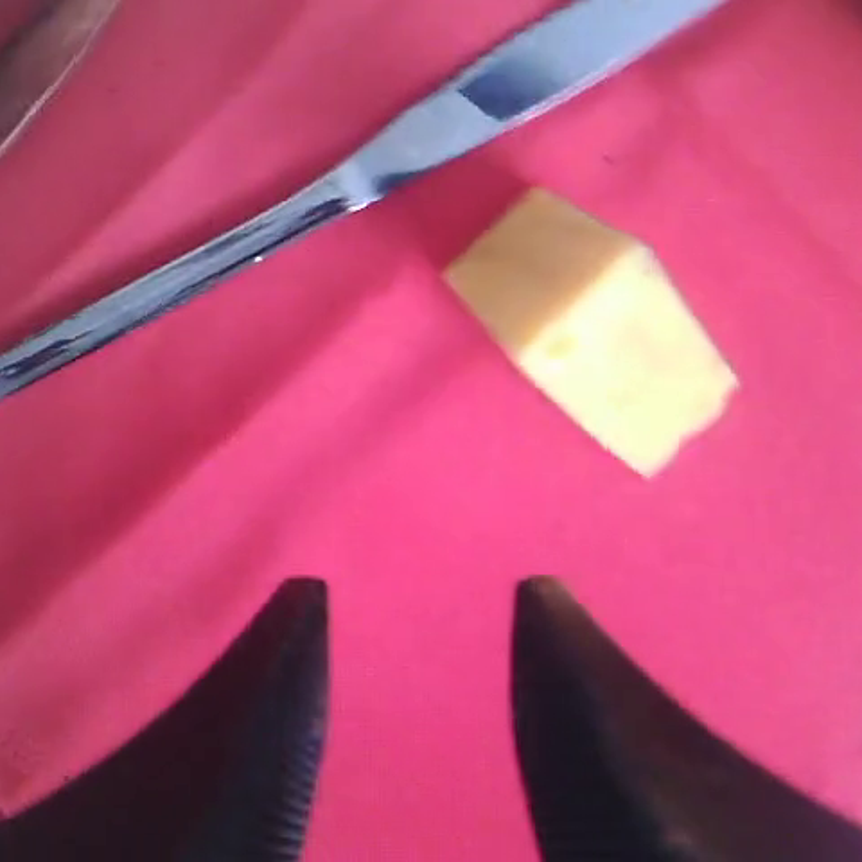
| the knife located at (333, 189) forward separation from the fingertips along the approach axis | 115 millimeters |
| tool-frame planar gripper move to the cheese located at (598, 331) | 36 millimeters to the right and 23 millimeters up |
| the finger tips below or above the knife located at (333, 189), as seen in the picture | below |
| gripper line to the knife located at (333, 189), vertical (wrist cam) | 46 millimeters up |
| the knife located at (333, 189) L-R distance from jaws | 20 millimeters to the left |
